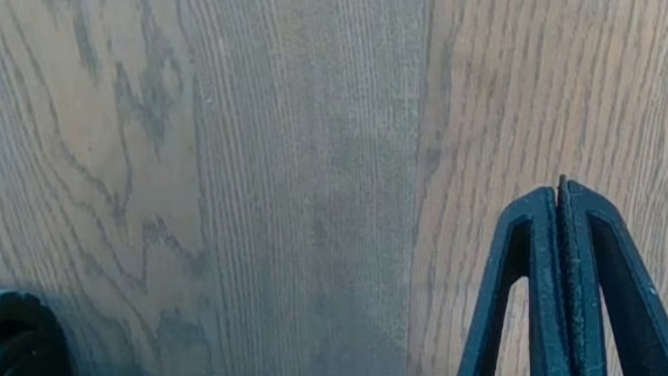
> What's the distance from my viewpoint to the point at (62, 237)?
20.3 inches
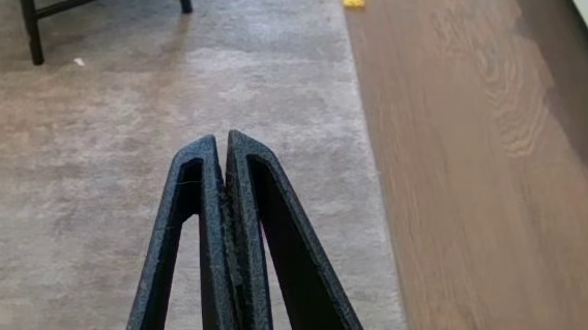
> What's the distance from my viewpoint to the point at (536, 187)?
55.6 inches
